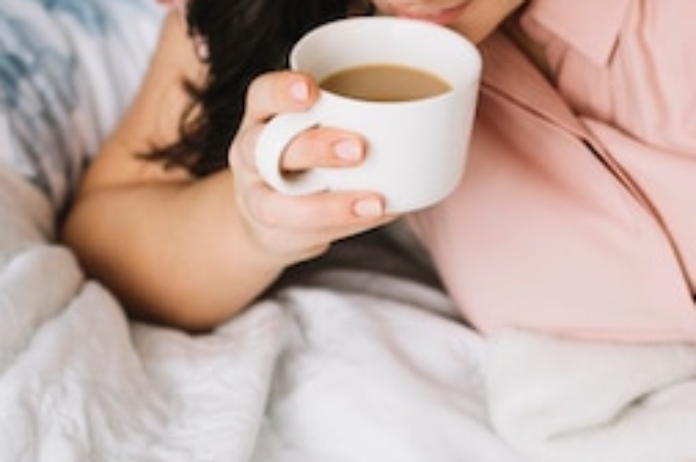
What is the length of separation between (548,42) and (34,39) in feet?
1.55

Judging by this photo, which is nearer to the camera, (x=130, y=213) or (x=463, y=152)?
(x=463, y=152)

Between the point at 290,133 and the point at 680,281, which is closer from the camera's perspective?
the point at 290,133

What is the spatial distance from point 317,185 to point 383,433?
0.88 feet

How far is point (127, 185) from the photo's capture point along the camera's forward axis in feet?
4.70

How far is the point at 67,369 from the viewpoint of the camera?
1.19 meters

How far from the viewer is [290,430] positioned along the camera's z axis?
1.28m

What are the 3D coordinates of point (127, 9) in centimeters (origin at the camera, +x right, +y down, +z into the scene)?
(-20, -21, 157)

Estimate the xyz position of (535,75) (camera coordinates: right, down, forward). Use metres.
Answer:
(0.15, -0.12, 1.28)

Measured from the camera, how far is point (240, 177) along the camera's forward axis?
1.18 meters

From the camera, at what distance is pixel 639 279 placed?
1266 millimetres

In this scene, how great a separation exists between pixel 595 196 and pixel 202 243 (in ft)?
1.04

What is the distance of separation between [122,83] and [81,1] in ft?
0.27

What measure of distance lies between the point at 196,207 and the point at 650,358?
1.27ft

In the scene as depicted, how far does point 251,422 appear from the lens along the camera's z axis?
4.00 ft

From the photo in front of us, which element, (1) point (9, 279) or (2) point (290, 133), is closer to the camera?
(2) point (290, 133)

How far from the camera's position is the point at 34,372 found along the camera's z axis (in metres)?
1.17

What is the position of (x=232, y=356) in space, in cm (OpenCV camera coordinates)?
(-9, 10, 129)

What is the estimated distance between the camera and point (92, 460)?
1152 millimetres

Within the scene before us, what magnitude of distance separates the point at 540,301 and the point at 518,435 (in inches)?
4.5

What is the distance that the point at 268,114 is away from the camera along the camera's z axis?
1054 mm
